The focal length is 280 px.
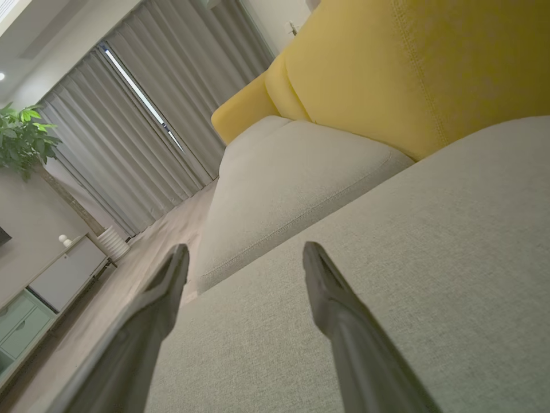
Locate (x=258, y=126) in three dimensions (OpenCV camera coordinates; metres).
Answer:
(-0.134, -0.606, 2.206)

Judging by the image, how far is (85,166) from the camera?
3.457 m

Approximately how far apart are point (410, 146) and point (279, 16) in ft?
6.707

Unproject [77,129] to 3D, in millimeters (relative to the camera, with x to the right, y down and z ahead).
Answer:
(-2460, -967, 3326)

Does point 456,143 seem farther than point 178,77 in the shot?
No

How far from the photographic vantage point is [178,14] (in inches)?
122.30

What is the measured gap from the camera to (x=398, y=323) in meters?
0.224

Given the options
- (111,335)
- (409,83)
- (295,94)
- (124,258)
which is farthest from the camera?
(124,258)

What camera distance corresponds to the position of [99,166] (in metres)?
3.475

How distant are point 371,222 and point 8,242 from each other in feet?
10.312

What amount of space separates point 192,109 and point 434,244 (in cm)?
356.3

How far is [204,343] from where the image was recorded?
32.5 cm

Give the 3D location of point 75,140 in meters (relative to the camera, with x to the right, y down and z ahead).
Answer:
(-2.512, -0.841, 3.357)

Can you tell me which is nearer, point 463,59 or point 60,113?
point 463,59

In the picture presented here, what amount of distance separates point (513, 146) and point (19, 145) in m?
3.606

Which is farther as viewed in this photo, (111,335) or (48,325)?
(48,325)

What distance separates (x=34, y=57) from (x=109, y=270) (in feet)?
8.342

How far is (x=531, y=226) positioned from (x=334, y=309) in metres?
0.249

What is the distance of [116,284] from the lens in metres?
2.307

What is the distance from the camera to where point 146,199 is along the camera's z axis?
3.681 metres

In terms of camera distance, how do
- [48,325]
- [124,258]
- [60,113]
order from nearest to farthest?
[48,325] → [124,258] → [60,113]

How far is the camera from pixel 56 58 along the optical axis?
3035 millimetres

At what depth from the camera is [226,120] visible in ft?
8.864
